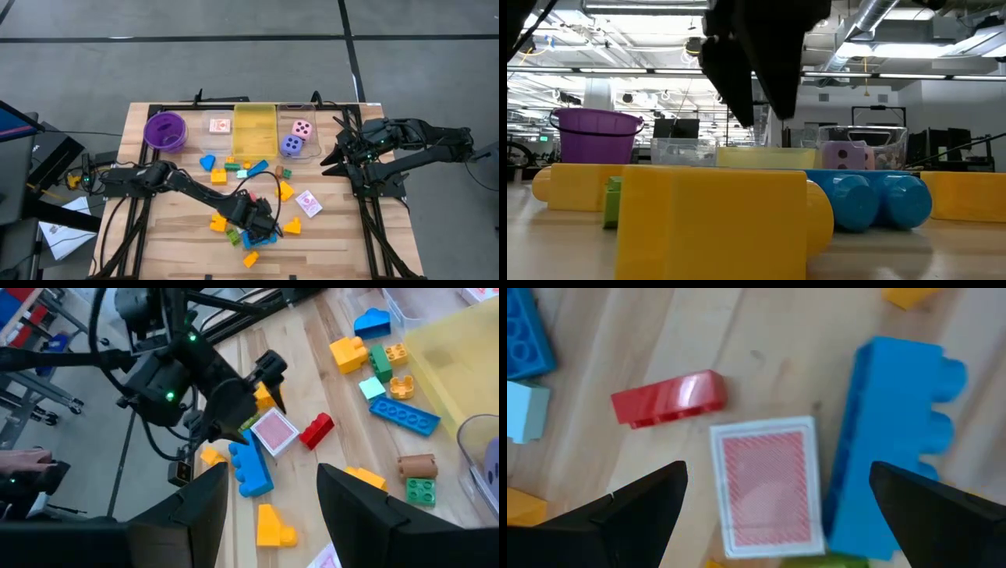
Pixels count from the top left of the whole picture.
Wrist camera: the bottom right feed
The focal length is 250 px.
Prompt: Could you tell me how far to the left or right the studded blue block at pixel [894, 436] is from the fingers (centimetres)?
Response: For the studded blue block at pixel [894, 436]: 6.9 centimetres to the right.

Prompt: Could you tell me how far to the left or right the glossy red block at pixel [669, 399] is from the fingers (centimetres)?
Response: For the glossy red block at pixel [669, 399]: 6.4 centimetres to the left.

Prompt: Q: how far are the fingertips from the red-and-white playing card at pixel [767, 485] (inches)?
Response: My estimate: 2.4 inches.

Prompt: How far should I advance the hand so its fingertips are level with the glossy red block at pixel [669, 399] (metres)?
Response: About 0.053 metres along the axis.

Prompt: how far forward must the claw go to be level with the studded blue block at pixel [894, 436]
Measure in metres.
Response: About 0.040 metres.

